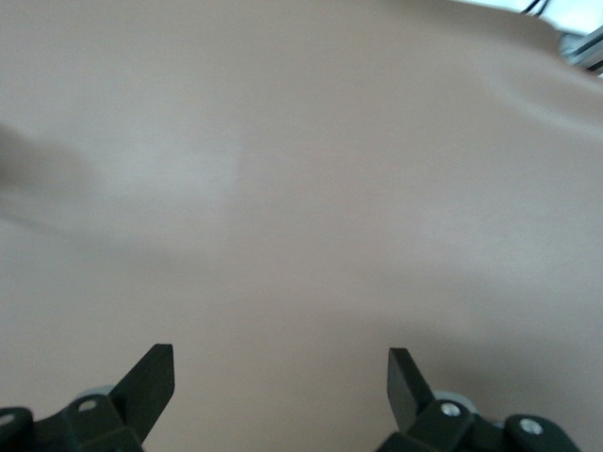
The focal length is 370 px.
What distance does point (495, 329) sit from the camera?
1.610 ft

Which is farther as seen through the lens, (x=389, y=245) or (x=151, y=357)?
(x=389, y=245)

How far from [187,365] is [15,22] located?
1.745ft

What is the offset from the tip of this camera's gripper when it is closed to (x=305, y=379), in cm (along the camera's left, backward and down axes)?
(-1.2, -34.0, 14.5)

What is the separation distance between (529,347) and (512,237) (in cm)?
15.2

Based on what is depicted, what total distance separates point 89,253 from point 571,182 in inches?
26.07

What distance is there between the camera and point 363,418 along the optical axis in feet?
1.650

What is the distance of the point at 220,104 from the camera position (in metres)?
0.495

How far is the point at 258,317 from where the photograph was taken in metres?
0.504

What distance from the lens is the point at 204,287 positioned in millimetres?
506

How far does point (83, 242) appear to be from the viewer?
1.675 ft

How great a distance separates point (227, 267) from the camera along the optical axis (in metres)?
0.503

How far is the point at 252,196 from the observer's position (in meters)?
0.498

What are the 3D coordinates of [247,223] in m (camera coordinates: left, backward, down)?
(0.078, -0.500, -0.009)

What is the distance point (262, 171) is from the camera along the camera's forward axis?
19.54 inches

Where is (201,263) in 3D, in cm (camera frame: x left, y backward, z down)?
(14.3, -50.5, 4.6)

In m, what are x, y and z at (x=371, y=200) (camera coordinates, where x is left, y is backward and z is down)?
(-0.090, -0.491, -0.040)

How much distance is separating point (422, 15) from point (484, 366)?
0.478m

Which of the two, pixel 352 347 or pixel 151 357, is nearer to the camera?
pixel 151 357

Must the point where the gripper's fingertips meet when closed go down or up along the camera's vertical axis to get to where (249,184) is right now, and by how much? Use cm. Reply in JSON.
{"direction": "up", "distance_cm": 12.5}

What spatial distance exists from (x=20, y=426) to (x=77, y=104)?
1.725 ft

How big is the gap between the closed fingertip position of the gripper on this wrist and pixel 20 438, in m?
0.095

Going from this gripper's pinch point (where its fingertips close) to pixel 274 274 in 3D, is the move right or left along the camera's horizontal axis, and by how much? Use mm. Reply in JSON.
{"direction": "left", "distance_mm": 31}

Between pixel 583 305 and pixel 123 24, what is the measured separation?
729mm
